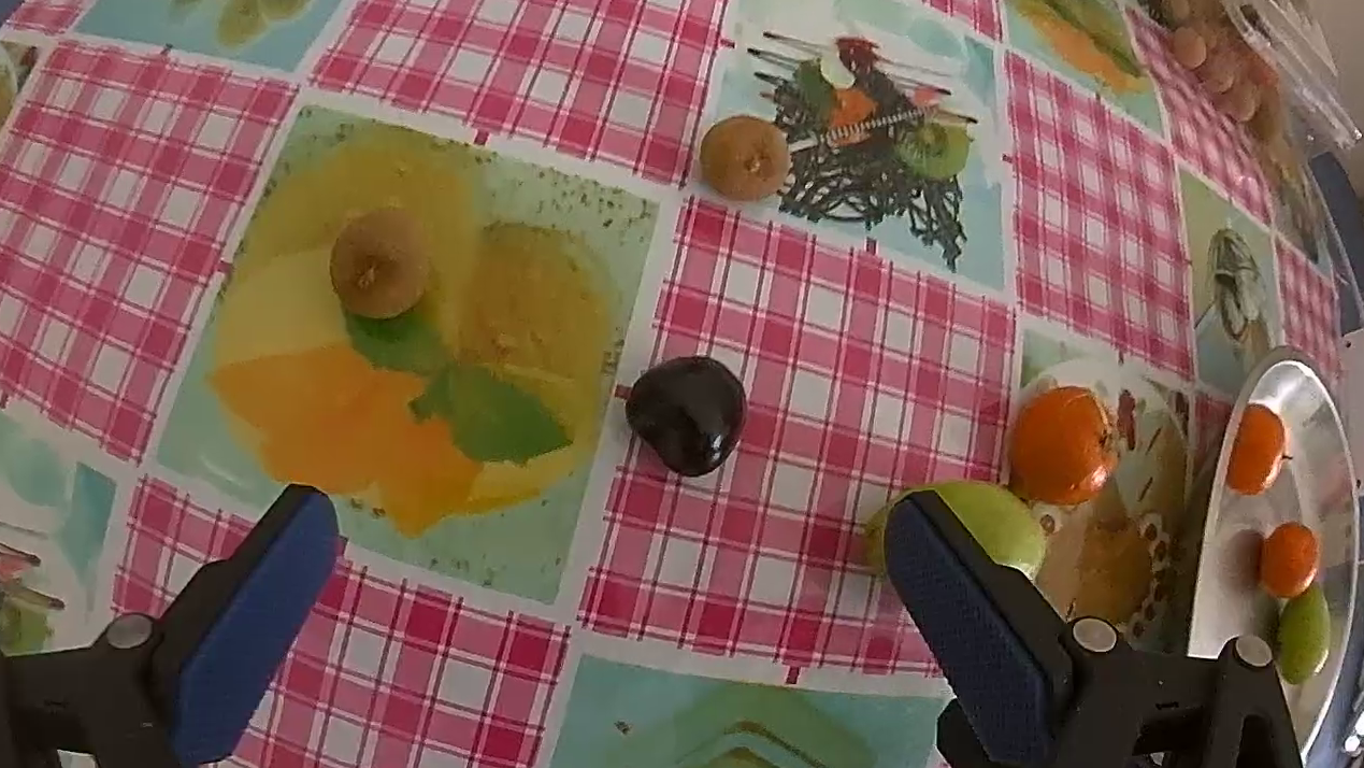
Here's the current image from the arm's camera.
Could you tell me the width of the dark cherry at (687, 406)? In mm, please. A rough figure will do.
28 millimetres

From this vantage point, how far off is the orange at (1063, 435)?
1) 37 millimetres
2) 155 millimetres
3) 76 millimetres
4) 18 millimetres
2)

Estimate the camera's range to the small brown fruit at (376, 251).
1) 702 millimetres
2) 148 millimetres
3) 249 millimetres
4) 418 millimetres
2)

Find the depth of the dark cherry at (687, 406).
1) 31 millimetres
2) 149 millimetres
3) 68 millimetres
2)

